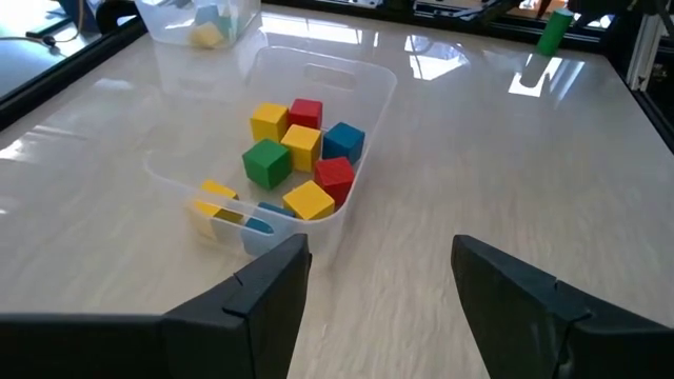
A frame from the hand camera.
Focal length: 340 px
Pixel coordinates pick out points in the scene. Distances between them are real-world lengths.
The Euclidean distance from pixel column 125, row 232 to pixel column 377, row 19 measures 521 mm.
Pixel column 278, row 43 has a depth from the camera of 510 mm.
Out of pixel column 344, row 280 and pixel column 458, row 157, closest to the camera is pixel column 344, row 280.
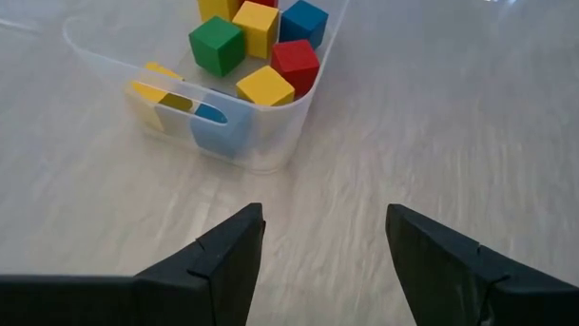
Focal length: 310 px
The Euclidean distance from pixel column 446, row 179 to pixel column 107, row 98 measures 264 mm.
Pixel column 126, row 132 has a depth from the camera of 223 mm.
Out of pixel column 186, row 218 and pixel column 378, row 53, closest to the camera is pixel column 186, row 218.
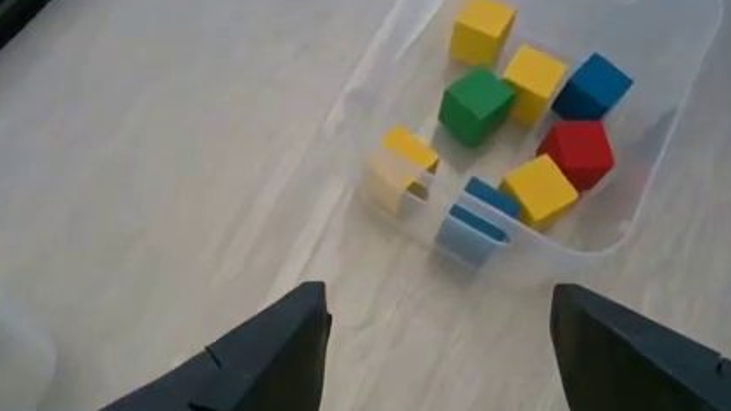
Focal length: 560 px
The Euclidean distance from pixel column 610, row 14 to pixel column 517, row 309 measures 196 mm.
Pixel column 349, row 308 has a depth from the camera of 292 mm.
Out of pixel column 422, row 406 and pixel column 610, row 14, closest to the camera is pixel column 422, row 406.
